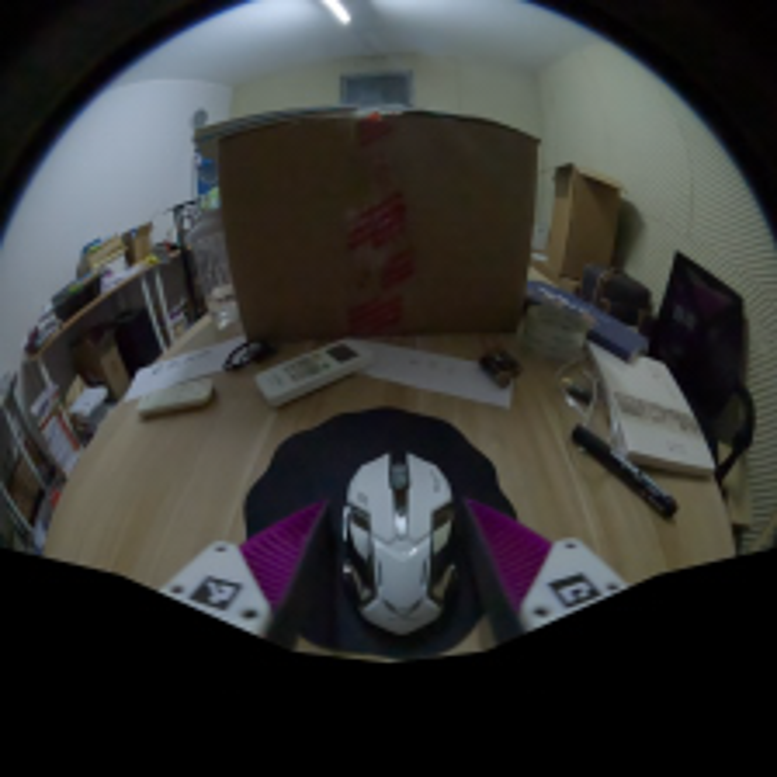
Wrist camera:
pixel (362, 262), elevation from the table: 4.3 inches
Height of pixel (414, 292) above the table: 2.6 inches
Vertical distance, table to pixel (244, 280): 4.0 inches
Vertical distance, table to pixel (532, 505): 0.0 inches
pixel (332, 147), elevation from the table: 10.5 inches
